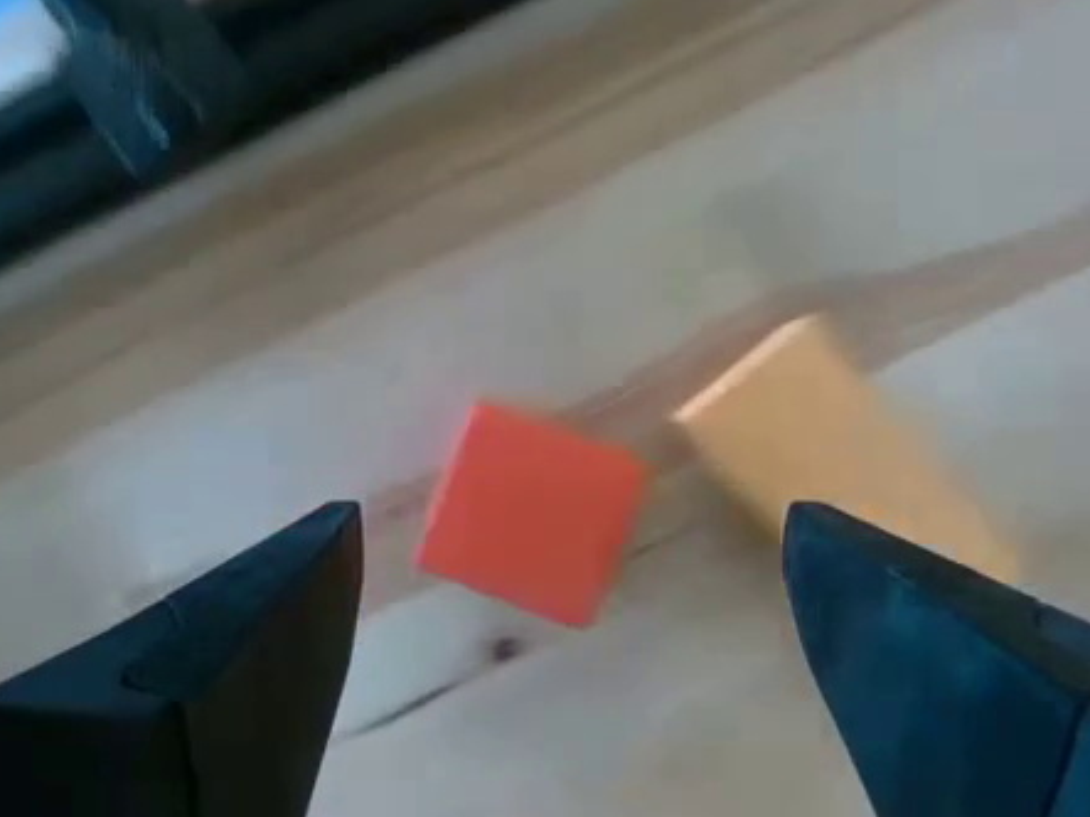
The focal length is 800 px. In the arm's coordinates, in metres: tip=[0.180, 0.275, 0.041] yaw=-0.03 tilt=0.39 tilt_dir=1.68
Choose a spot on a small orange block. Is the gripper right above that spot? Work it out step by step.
Small orange block: pixel (540, 490)
Where the gripper would land: (577, 516)
Error right in the picture ≈ -0.007 m
Error up in the picture ≈ 0.005 m
Picture right, in the arm's axes = (cos(yaw), sin(yaw)) = (cos(-0.03), sin(-0.03)) = (1.000, -0.030)
Picture up, in the arm's axes = (-sin(yaw), cos(yaw)) = (0.030, 1.000)
Move = error right × picture right + error up × picture up = -0.007 × (1.000, -0.030) + 0.005 × (0.030, 1.000) = (-0.007, 0.005) m
Goal = tip + move = (0.180, 0.275) + (-0.007, 0.005) = (0.173, 0.280) m
Distance to move = √((-0.007)² + 0.005²) = 0.009 m
Lined up (within 0.02 m)? 0.009 < 0.02, so yes
